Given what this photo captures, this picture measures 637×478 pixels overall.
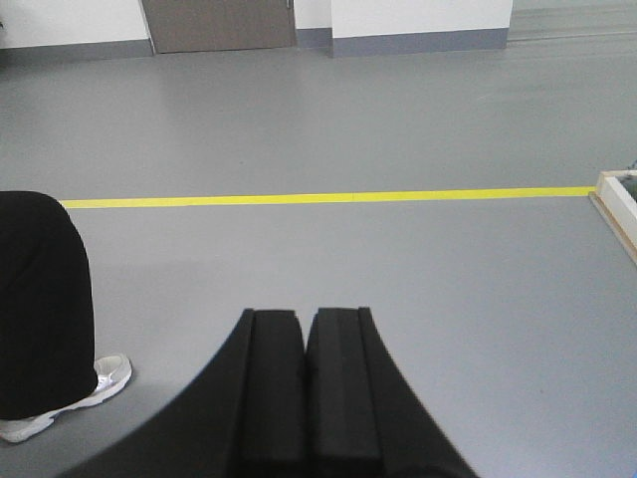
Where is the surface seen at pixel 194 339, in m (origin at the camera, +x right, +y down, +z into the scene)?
(-0.284, 0.306, 1.247)

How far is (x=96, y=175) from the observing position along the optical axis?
1980 millimetres

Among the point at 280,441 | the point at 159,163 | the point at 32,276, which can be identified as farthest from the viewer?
the point at 159,163

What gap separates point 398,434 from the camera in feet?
0.288

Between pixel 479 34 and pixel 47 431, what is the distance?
8.652 feet

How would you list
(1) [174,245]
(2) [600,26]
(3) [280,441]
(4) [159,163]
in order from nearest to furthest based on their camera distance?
(3) [280,441], (1) [174,245], (4) [159,163], (2) [600,26]

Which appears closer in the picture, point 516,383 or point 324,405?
point 324,405

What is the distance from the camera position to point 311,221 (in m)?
1.600

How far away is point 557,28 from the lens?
2836 mm

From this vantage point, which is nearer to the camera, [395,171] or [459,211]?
[459,211]

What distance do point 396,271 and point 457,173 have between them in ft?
1.848

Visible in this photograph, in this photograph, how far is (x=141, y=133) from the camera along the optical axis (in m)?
2.258

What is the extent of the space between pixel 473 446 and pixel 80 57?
3.259 m

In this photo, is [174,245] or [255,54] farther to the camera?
[255,54]

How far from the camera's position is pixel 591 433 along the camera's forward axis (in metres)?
0.964

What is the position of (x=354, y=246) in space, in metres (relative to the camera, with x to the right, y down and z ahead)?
(0.143, 0.087, 1.480)

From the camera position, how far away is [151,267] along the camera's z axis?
148.8cm

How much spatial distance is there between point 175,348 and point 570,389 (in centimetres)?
90.1

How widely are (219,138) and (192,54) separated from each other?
4.026ft

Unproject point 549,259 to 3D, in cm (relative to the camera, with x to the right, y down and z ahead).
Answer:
(66.5, 11.5, 136.1)

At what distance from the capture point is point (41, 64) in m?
3.251

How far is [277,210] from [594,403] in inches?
40.58

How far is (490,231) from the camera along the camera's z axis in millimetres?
1481
